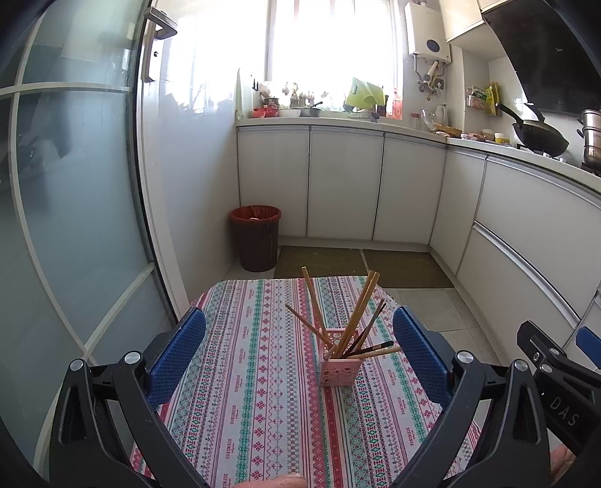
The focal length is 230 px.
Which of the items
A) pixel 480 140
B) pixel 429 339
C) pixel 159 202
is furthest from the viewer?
pixel 480 140

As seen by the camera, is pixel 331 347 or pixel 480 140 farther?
pixel 480 140

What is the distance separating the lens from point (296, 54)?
138.4 cm

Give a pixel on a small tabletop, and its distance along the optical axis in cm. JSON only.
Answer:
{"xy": [263, 394], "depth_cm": 36.7}

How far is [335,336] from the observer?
40.9cm

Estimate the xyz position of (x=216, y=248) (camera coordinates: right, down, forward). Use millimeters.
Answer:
(-388, 15, 1023)

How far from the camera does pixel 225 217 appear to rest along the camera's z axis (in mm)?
1113

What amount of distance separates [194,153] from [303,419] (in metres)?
0.848

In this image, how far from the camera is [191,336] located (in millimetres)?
93

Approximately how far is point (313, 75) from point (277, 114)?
0.622 m

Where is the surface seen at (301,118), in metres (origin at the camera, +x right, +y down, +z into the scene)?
(0.003, -0.656, 1.072)

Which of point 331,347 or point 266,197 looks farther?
point 266,197

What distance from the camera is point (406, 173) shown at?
3.841ft

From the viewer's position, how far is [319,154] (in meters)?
1.170

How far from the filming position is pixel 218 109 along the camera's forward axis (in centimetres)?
85.4

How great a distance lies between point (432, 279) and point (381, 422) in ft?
3.407

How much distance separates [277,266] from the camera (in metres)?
1.259

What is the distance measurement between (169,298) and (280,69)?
182.1cm
